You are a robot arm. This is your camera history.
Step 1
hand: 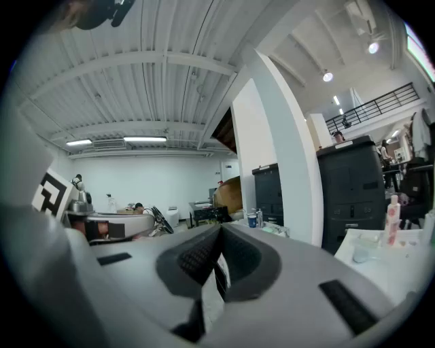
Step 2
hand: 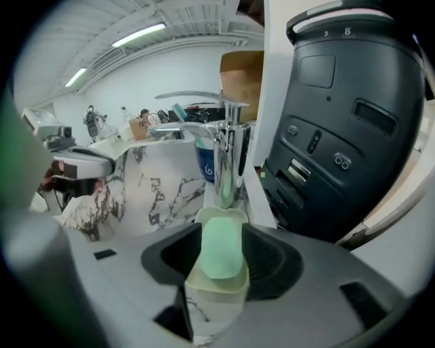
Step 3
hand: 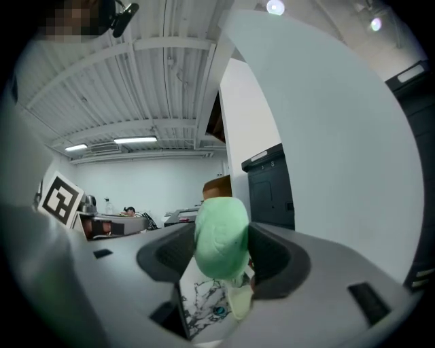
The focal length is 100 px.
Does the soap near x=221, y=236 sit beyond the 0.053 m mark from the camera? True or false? true
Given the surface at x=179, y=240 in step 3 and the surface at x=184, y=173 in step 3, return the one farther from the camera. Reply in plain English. My answer is the surface at x=184, y=173 in step 3.
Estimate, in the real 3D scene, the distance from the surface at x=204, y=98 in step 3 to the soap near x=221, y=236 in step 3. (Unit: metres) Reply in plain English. That's roughly 1.99 m.
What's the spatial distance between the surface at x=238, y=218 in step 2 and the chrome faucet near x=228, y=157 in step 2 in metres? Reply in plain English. roughly 0.11 m
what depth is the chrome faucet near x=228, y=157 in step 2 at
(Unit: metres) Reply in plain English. 0.12 m.
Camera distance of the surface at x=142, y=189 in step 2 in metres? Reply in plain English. Maybe 0.37 m.
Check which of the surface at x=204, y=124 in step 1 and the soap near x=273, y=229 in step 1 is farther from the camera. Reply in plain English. Probably the surface at x=204, y=124 in step 1.
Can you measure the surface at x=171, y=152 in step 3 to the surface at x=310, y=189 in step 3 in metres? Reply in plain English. They're about 3.68 m apart.
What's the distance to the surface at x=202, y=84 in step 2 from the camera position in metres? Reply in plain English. 2.43 m, roughly.
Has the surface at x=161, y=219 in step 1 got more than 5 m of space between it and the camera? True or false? false
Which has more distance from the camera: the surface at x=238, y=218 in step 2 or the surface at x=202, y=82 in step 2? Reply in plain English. The surface at x=202, y=82 in step 2, by depth.
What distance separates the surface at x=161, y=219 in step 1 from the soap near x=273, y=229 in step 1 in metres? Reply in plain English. It's about 2.65 m.
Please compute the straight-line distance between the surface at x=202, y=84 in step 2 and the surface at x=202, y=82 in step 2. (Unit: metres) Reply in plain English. Looks like 0.06 m.
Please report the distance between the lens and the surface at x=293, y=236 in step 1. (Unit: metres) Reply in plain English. I'd estimate 0.54 m.
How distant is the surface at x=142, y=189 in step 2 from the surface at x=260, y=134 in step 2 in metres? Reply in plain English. 0.78 m
